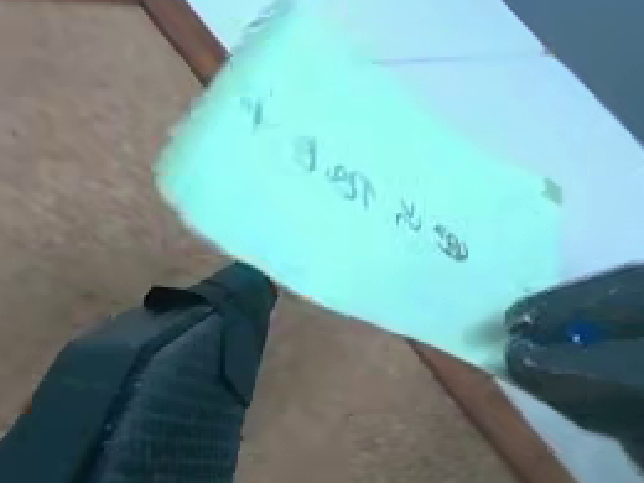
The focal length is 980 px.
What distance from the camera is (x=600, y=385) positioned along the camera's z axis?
13.0cm

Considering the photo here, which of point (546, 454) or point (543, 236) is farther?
point (546, 454)

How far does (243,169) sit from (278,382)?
0.123 m

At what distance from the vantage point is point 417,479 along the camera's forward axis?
0.241 metres

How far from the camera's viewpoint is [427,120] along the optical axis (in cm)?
15.9

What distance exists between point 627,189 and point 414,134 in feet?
1.214

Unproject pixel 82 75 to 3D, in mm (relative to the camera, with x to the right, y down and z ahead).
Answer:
(-65, -46, 285)

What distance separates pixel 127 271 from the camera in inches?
9.44

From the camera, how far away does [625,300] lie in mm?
129

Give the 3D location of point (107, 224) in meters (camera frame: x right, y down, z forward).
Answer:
(-0.050, -0.004, 0.247)

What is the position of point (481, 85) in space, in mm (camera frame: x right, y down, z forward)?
(79, -78, 475)

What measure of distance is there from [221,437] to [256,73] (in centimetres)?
5.5

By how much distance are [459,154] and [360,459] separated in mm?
101

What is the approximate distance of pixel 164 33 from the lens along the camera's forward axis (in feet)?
1.066

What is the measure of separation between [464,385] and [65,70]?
141 millimetres

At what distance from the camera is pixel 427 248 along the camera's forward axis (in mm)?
141

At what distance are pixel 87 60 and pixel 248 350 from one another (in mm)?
209

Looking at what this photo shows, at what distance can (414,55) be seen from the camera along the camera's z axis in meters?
0.452

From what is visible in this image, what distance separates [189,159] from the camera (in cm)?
12.0
